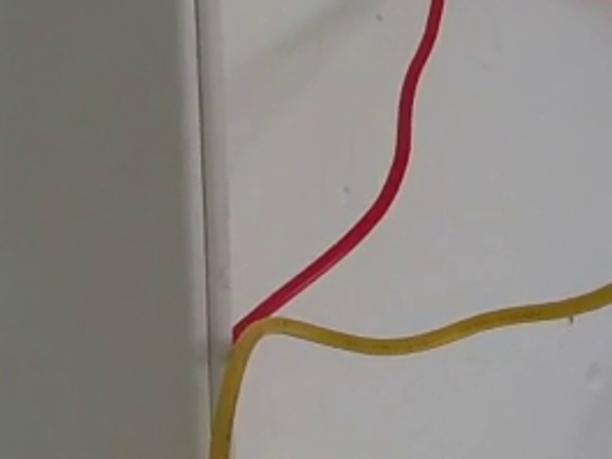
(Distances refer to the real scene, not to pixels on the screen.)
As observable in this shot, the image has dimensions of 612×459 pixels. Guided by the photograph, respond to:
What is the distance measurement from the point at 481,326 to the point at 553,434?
3.1cm

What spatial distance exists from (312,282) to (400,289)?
0.068ft

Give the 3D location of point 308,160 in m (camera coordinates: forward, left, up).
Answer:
(0.184, 0.000, 0.014)

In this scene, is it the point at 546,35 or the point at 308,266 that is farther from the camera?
the point at 546,35

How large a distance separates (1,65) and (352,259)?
0.258ft

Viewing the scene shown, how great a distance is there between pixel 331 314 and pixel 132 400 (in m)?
0.047

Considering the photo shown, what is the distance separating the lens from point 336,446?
0.180m

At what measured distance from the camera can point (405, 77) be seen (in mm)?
198

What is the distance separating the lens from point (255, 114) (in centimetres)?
17.9

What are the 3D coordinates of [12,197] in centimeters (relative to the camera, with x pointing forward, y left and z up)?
(14.9, 5.0, 0.5)

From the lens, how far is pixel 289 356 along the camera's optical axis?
0.177 meters

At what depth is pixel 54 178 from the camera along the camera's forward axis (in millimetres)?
153

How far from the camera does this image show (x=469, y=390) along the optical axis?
198 mm

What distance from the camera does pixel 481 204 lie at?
205 millimetres

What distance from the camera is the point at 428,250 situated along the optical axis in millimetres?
196

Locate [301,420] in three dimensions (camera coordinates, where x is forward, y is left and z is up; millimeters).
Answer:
(177, 1, -37)

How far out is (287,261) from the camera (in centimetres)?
17.9

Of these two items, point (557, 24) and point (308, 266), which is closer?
point (308, 266)

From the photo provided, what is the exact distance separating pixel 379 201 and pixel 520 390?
54mm
